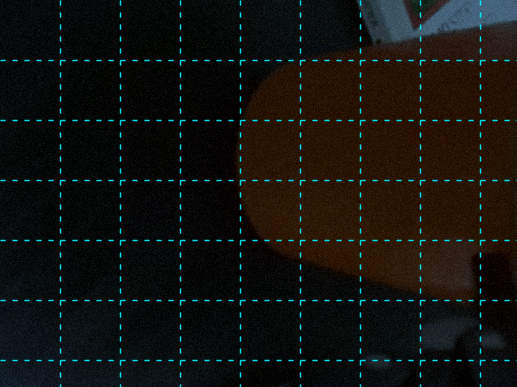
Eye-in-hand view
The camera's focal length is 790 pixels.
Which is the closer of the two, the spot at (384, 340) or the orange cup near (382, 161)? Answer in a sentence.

The orange cup near (382, 161) is in front.

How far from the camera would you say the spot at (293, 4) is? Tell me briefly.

9.8 inches from the camera.

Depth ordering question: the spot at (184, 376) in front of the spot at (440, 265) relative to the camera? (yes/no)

No

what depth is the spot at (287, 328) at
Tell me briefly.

About 9.5 inches from the camera.

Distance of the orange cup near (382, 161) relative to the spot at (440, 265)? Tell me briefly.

Just about 1.1 inches.

